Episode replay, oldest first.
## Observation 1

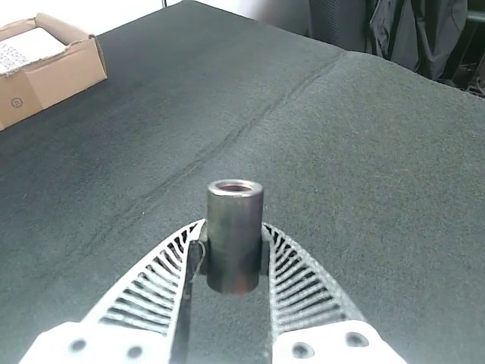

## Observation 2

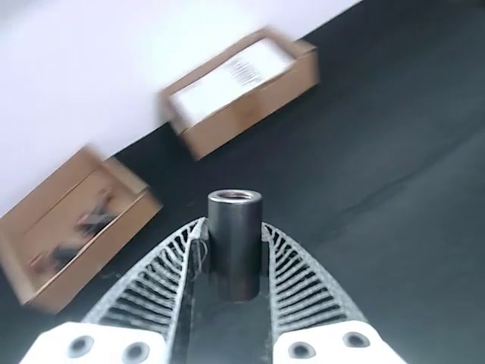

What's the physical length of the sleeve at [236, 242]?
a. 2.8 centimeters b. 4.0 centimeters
b.
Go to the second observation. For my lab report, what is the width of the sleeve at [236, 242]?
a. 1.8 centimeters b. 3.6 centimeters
a.
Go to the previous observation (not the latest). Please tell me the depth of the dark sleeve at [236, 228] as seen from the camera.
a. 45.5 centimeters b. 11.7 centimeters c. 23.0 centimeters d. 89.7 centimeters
b.
